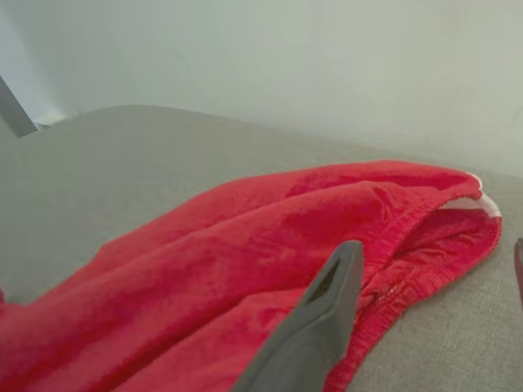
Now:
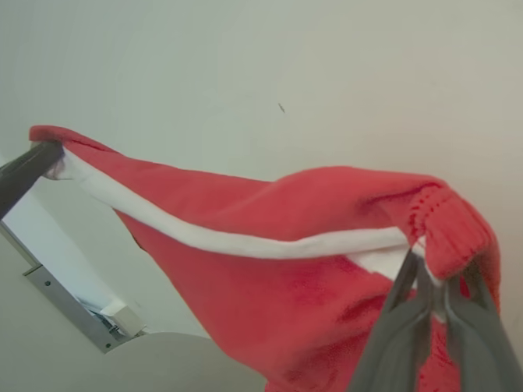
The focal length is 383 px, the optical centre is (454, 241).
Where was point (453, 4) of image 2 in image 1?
out of view
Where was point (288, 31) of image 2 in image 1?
out of view
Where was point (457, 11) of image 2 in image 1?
out of view
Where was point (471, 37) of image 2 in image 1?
out of view
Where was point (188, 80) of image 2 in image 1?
out of view
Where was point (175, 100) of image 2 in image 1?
out of view
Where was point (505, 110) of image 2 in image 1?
out of view
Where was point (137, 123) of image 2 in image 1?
out of view
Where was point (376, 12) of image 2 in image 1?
out of view
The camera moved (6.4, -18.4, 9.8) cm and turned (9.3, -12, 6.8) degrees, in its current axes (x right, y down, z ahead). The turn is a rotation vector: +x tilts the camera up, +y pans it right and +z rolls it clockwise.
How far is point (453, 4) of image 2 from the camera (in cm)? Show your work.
Same point in image 1: out of view, so can't triangulate
Depth by eye ≈ 25.0 cm
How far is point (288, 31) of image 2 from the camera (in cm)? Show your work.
Same point in image 1: out of view, so can't triangulate
Depth by eye ≈ 32.2 cm
